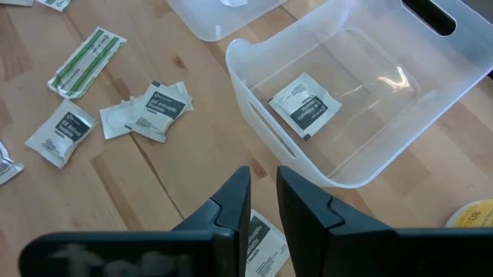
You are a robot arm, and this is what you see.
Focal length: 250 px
Would it be wrong to deny that the white packet seen at 67,127 is to the right of the pale packet seen at 165,103, from the camera's perspective? No
In the camera view, does sliding the pale packet seen at 165,103 away from the white packet seen at 67,127 mean moving it left or right? Right
